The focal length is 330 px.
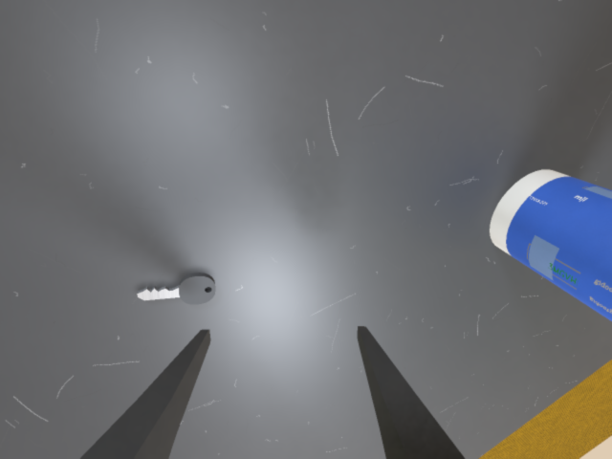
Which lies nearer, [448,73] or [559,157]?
[448,73]

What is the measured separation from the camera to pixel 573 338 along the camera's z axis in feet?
1.219

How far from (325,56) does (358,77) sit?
0.77 inches

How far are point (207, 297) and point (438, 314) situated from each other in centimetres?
18.8

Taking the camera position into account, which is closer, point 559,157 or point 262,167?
point 262,167

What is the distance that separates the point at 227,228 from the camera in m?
0.178

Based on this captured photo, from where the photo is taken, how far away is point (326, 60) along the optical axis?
0.153m

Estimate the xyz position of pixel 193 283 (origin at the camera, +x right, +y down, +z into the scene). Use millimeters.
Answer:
(-63, 30, 184)

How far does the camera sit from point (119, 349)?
194 mm

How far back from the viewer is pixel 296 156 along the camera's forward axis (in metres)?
0.171

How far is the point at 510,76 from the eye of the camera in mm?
187

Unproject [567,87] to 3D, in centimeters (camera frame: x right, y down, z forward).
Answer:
(16.2, -8.8, 20.3)

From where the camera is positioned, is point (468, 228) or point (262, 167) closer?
point (262, 167)

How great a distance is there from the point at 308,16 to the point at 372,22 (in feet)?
0.102

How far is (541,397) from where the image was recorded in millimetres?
426

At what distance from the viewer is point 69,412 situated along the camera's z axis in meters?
0.204

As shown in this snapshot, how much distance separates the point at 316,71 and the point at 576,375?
51.2 cm
